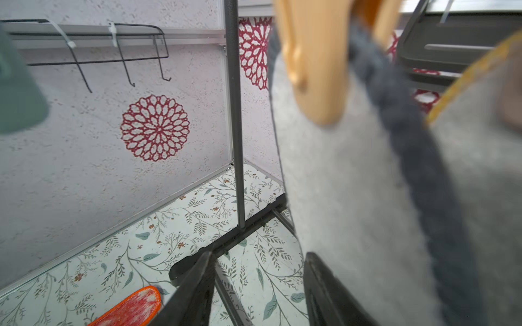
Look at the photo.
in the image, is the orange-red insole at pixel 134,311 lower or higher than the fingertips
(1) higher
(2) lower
(2) lower

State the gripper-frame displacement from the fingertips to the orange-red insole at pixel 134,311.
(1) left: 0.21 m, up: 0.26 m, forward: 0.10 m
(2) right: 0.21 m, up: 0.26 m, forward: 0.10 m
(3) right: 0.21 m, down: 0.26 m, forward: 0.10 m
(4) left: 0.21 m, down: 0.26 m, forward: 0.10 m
(4) left: 0.21 m, down: 0.26 m, forward: 0.10 m

